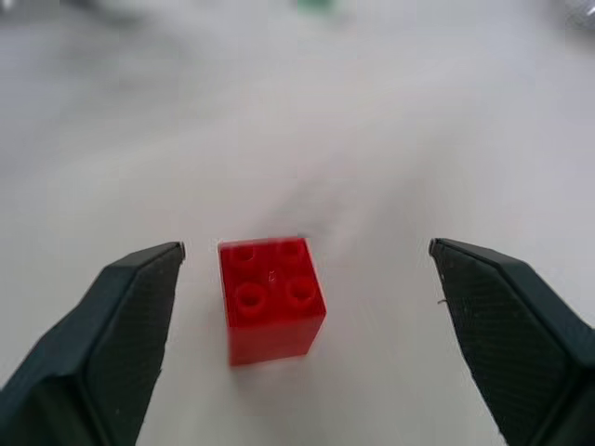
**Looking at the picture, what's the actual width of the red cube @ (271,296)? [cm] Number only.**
3.2

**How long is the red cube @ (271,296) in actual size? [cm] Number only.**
4.7

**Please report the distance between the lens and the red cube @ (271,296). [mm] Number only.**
121

